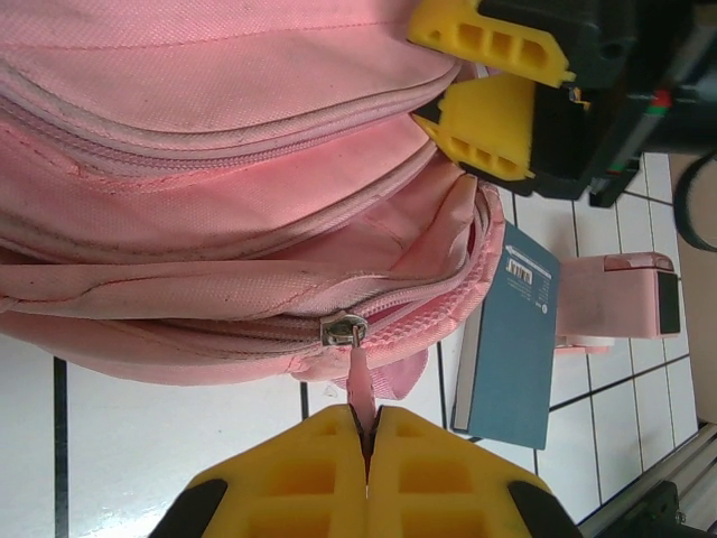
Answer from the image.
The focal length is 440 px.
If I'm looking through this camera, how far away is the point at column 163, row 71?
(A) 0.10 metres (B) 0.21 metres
A

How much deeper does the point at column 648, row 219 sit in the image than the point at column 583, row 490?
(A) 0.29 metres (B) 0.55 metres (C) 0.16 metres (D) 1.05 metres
C

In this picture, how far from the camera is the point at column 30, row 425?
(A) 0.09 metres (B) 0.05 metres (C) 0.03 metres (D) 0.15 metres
D

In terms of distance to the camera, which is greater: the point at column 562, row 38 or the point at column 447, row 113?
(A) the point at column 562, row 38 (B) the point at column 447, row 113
B

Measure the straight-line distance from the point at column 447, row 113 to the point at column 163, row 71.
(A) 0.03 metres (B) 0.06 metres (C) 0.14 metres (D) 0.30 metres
C

